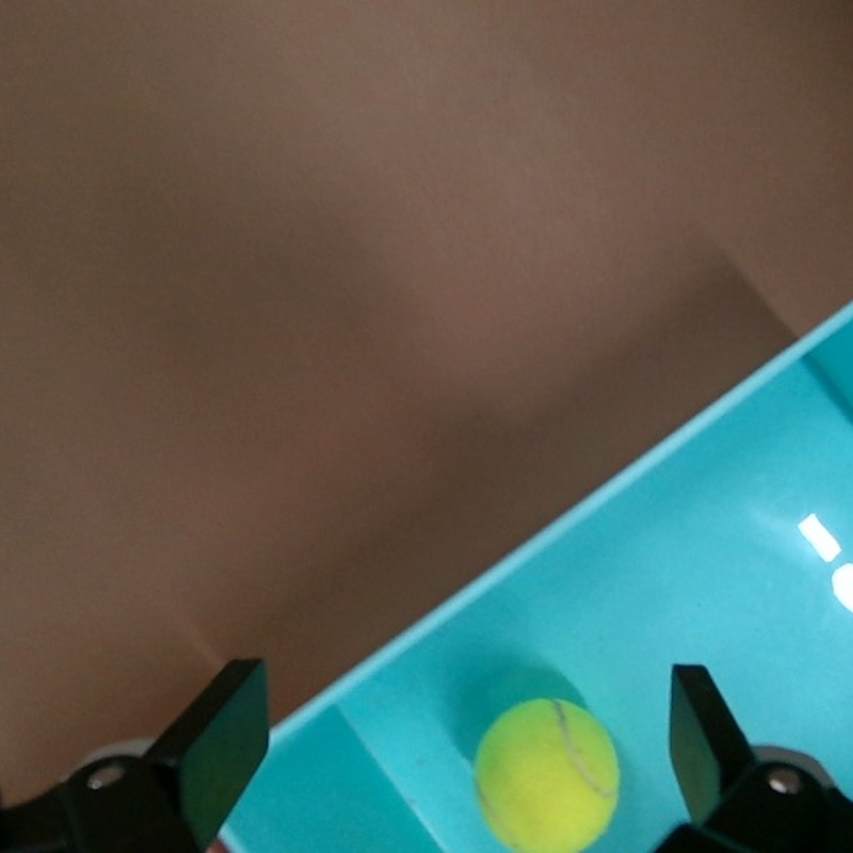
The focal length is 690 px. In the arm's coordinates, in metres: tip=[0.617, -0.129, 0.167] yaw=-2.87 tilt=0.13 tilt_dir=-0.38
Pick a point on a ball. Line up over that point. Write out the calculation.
Ball: at (548, 775)
Where the gripper would land: (532, 539)
Offset right in the image ≈ 0.010 m
Offset up in the image ≈ -0.085 m
Image right, in the arm's axes = (cos(yaw), sin(yaw)) = (cos(-2.87), sin(-2.87)) = (-0.963, -0.268)
Image up, in the arm's axes = (-sin(yaw), cos(yaw)) = (0.268, -0.963)
Move = offset right × image right + offset up × image up = 0.010 × (-0.963, -0.268) + (-0.085) × (0.268, -0.963) = (-0.032, 0.079) m
Target = tip + move = (0.617, -0.129) + (-0.032, 0.079) = (0.585, -0.050) m
Length of the move = √((-0.032)² + 0.079²) = 0.085 m
Lined up before moving (within 0.02 m)? 0.085 ≥ 0.02, so no
